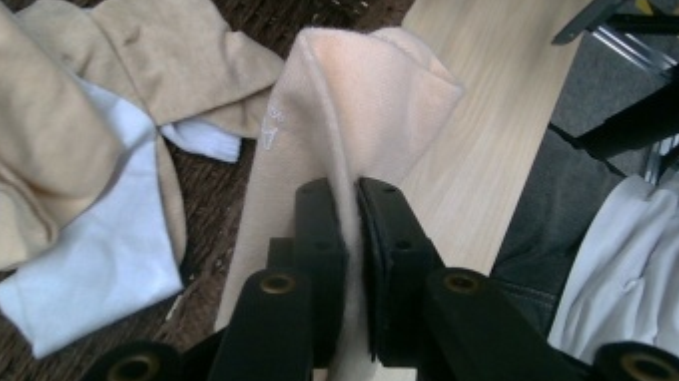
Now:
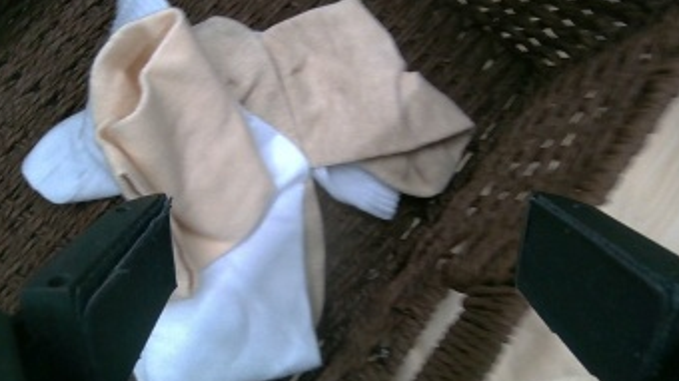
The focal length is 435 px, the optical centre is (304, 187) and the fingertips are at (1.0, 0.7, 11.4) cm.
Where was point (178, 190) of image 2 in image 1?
[25, 157]
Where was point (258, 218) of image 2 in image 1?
[112, 174]
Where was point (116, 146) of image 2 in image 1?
out of view
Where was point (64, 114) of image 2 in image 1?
out of view
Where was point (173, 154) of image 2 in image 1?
[12, 124]
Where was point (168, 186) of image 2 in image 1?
[13, 153]
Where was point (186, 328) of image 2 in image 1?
[59, 277]
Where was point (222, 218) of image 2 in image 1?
[75, 178]
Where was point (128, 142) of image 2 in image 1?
out of view
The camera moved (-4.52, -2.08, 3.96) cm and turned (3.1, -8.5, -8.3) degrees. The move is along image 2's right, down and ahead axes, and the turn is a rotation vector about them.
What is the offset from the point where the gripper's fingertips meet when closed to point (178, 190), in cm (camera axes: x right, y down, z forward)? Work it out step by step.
Match in image 1: (25, 157)
Lens distortion: small
Without the rotation = (25, 157) rotated by (-3.1, 8.5, 8.3) degrees = (114, 150)
Parallax in x = 114 - 178 = -64 px
Pixels from centre = 114 - 304 = -190 px
Depth = (focal length · move right - pixels from centre · move ahead) / parallax = (435 · (-4.52) - (-190) · 3.96) / (-64) = (-1966.2 - (-752.4)) / (-64) = -1213.8 / (-64) = 19.0 cm
Right of the camera = (x - centre x) · depth / focal length = (178 - 304) · 19.0 / 435 = -5.5 cm
Down from the camera = (y - centre y) · depth / focal length = (190 - 187) · 19.0 / 435 = 0.1 cm
Offset = (right, down, depth) - fingertips = (-5.5, 0.1, 19.0) - (1.0, 0.7, 11.4) = (-6.5, -0.6, 7.6) cm
Would closing now pinch that exact spot? no
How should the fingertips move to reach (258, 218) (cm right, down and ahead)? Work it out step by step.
Match in image 1: (112, 174)
Lens distortion: small
Without the rotation = (112, 174) rotated by (-3.1, 8.5, 8.3) degrees = (187, 176)
Parallax in x = 187 - 258 = -71 px
Pixels from centre = 187 - 304 = -117 px
Depth = (focal length · move right - pixels from centre · move ahead) / parallax = (435 · (-4.52) - (-117) · 3.96) / (-71) = (-1966.2 - (-463.32)) / (-71) = -1502.88 / (-71) = 21.2 cm
Right of the camera = (x - centre x) · depth / focal length = (258 - 304) · 21.2 / 435 = -2.2 cm
Down from the camera = (y - centre y) · depth / focal length = (218 - 187) · 21.2 / 435 = 1.5 cm
Offset = (right, down, depth) - fingertips = (-2.2, 1.5, 21.2) - (1.0, 0.7, 11.4) = (-3.2, 0.8, 9.8) cm
Would closing now pinch that exact spot? no
